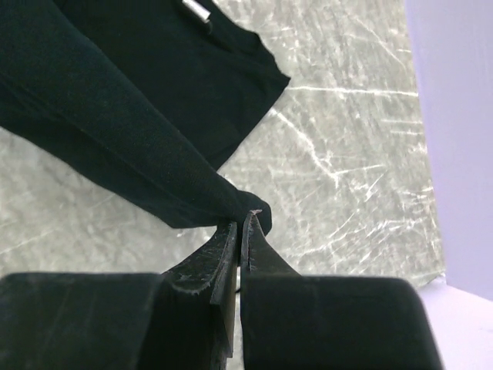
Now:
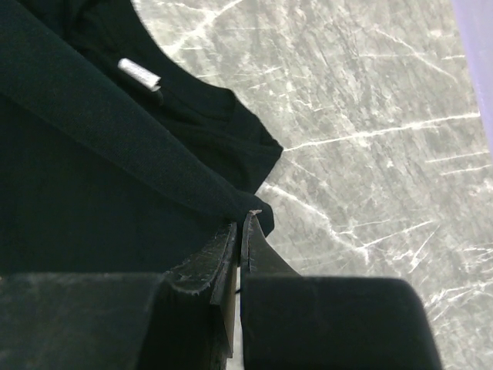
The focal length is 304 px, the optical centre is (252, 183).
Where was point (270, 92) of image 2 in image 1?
[284, 44]
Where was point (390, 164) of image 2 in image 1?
[358, 116]
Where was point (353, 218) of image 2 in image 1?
[330, 150]
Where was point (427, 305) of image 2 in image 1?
[374, 230]
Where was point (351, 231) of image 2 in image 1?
[328, 160]
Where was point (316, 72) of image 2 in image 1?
[315, 38]
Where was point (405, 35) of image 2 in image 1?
[374, 27]
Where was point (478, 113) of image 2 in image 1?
[417, 94]
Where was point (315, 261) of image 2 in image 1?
[301, 177]
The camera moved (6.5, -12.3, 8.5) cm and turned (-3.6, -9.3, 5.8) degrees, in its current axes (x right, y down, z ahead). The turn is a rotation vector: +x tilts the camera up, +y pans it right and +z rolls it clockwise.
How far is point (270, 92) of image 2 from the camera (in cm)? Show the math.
Same point in image 1: (284, 44)
Lens distortion: small
Without the rotation = (284, 44) rotated by (3.6, 9.3, -5.8) degrees = (321, 11)
Disparity in y = 11 - 92 = -81 px
Pixels from centre = 11 - 183 = -172 px
Depth = (focal length * move down - pixels from centre * move ahead) / disparity = (304 * (-12.3) - (-172) * 8.5) / (-81) = (-3739.2 - (-1462)) / (-81) = -2277.2 / (-81) = 28.1 cm
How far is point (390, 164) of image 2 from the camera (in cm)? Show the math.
Same point in image 1: (358, 116)
Lens distortion: small
Without the rotation = (358, 116) rotated by (3.6, 9.3, -5.8) degrees = (410, 76)
Disparity in y = 76 - 164 = -88 px
Pixels from centre = 76 - 183 = -107 px
Depth = (focal length * move down - pixels from centre * move ahead) / disparity = (304 * (-12.3) - (-107) * 8.5) / (-88) = (-3739.2 - (-909.5)) / (-88) = -2829.7 / (-88) = 32.2 cm
